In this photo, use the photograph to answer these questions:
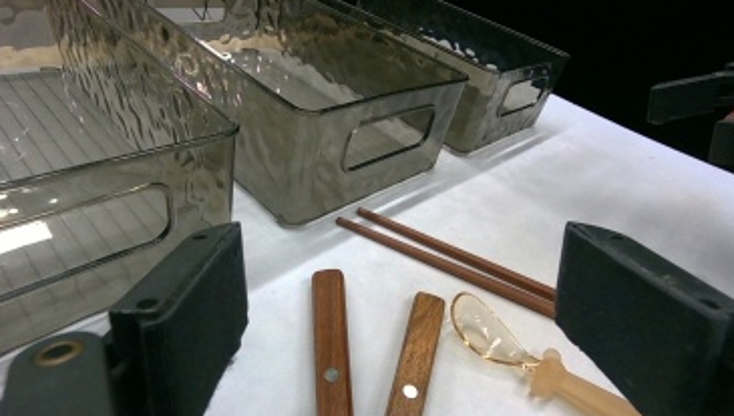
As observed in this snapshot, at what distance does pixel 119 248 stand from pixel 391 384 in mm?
127

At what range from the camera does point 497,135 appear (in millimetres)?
409

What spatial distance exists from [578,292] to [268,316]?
0.491 feet

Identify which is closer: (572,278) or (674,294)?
(674,294)

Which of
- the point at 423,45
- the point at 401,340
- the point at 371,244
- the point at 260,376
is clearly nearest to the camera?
the point at 260,376

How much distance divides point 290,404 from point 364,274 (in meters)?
0.09

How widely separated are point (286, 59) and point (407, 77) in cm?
15.5

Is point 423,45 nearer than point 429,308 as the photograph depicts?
No

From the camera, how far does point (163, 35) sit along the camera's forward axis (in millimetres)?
283

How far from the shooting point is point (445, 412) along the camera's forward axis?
0.606 feet

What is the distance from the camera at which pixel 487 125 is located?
37.6 cm

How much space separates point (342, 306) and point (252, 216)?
8.9cm

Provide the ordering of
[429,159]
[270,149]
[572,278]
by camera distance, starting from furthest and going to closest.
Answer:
[429,159], [270,149], [572,278]

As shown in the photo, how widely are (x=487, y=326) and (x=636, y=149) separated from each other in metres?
0.37

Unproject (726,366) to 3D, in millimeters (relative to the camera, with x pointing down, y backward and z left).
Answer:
(24, -65, -55)

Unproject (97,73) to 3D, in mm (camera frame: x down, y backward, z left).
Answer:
(-90, -292, 181)

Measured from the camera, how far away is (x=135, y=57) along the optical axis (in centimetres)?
24.2

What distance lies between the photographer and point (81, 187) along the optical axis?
148 mm

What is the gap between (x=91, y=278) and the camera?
0.17 meters

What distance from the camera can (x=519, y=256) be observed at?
283 mm

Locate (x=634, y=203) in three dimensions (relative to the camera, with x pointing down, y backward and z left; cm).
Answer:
(-0.3, -37.9, -23.3)

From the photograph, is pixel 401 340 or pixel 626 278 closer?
pixel 626 278

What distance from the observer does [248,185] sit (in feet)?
0.88
